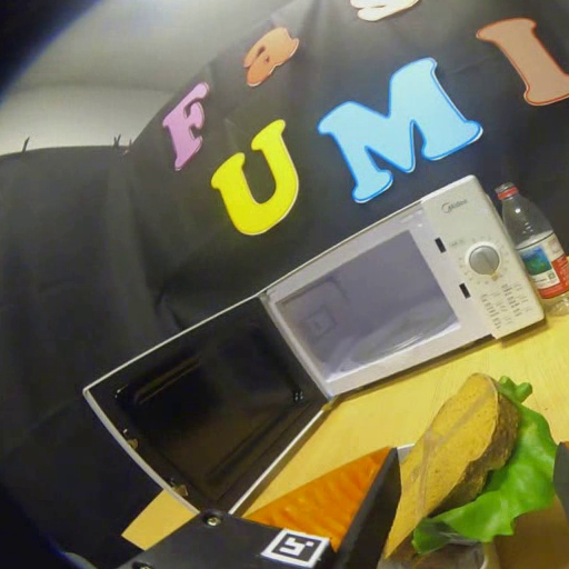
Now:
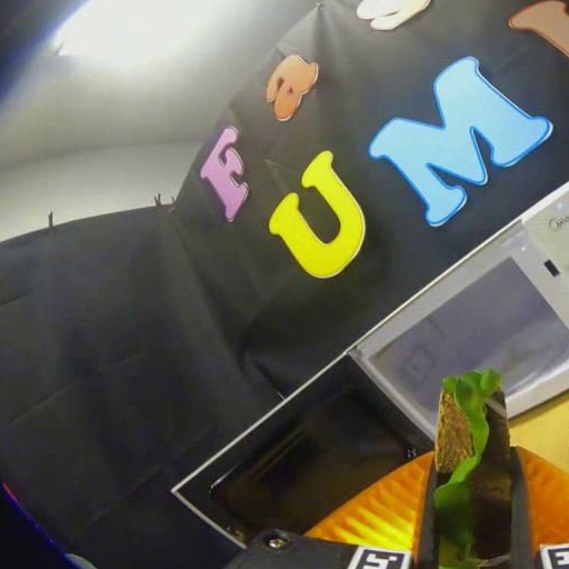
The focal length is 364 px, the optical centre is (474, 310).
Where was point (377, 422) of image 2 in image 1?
[272, 364]
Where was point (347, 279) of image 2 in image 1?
[270, 238]
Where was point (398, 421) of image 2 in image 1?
[292, 367]
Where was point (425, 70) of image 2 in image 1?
[389, 63]
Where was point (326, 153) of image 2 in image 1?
[279, 122]
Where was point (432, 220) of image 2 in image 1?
[358, 197]
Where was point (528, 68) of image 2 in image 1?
[479, 76]
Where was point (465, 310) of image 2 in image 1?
[363, 274]
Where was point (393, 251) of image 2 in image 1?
[317, 219]
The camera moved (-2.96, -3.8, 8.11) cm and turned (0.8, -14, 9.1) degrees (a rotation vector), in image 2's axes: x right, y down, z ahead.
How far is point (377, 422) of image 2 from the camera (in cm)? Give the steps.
Same point in image 1: (272, 364)
Lens distortion: too large to triangulate
Estimated depth ≈ 46.2 cm
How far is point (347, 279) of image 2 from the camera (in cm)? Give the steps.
Same point in image 1: (270, 238)
Lens distortion: too large to triangulate
Estimated depth ≈ 89.3 cm
